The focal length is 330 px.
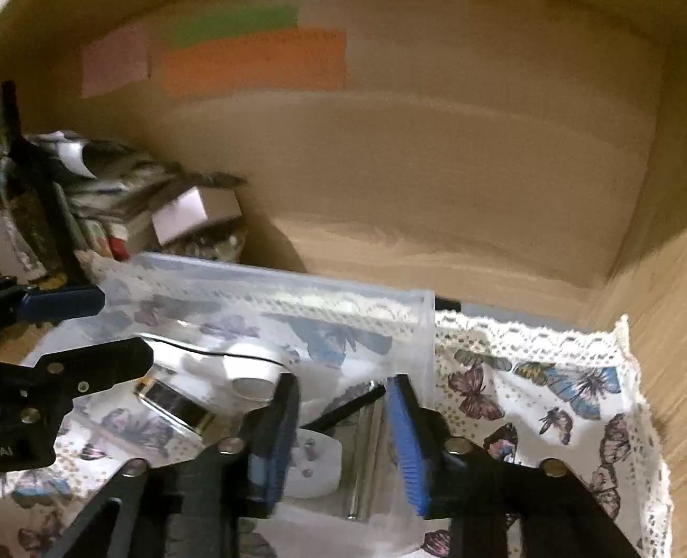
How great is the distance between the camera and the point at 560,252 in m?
0.296

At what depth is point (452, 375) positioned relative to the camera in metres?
0.250

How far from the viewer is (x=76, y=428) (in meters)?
0.176

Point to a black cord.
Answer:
(343, 411)

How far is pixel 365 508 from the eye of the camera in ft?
0.528

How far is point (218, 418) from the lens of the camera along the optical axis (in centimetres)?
20.9

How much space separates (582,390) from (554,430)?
6.0 cm

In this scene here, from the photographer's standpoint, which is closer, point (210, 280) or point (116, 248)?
point (210, 280)

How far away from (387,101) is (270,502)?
0.304 metres

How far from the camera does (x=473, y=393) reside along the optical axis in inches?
9.23

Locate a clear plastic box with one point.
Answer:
[298, 293]

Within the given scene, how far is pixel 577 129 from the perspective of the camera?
22.5 cm

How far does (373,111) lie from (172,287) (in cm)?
25.9

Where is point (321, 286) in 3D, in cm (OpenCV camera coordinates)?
(-1.6, 0.6, 24.0)

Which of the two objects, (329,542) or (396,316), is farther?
(396,316)

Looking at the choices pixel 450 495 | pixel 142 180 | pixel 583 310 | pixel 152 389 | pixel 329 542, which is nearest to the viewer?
pixel 450 495

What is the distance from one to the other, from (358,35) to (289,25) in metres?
0.067

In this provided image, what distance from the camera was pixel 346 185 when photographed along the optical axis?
324 mm

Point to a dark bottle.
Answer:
(28, 193)

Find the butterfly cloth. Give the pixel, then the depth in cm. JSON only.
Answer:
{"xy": [552, 394], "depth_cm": 23.3}

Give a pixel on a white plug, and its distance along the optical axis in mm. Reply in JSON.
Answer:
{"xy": [314, 463], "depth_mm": 160}

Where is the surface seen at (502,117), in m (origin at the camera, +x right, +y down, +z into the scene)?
(0.143, -0.149, 0.246)
